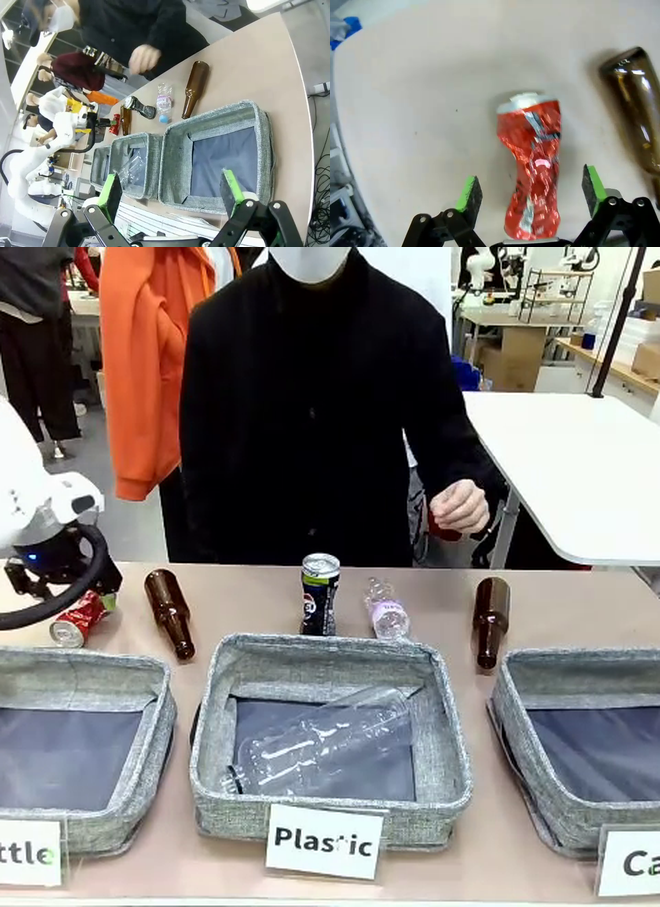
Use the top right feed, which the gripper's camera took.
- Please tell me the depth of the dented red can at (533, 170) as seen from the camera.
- Around 14 cm.
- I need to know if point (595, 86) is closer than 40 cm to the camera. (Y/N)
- Y.
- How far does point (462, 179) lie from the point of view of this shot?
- Around 19 cm.
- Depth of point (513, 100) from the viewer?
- Around 13 cm.
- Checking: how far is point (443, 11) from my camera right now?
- Around 16 cm.
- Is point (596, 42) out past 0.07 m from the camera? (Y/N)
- Y.
